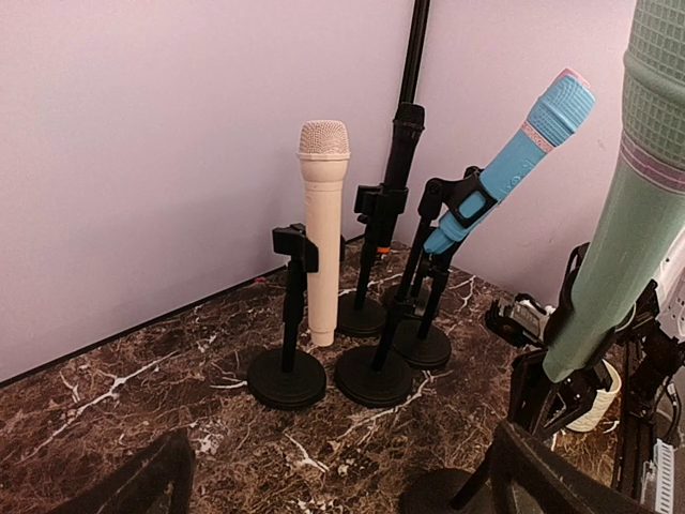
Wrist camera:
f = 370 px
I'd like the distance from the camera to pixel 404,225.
I'd say 1039 mm.
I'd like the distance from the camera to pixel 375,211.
I'd say 529 mm.
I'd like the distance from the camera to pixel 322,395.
I'd say 469 mm.
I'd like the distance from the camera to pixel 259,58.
I'd say 538 mm.
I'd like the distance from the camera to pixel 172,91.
I'd say 453 mm.
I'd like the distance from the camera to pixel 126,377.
I'd say 436 mm.
